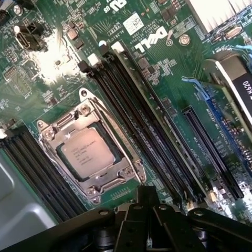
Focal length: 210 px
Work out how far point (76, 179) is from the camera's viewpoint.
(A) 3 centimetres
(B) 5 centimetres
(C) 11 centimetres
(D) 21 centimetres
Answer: D
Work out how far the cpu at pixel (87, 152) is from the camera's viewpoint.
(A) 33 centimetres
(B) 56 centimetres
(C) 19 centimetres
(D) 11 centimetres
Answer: C
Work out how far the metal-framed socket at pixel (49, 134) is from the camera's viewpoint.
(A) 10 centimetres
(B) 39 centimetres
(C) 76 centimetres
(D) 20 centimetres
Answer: D
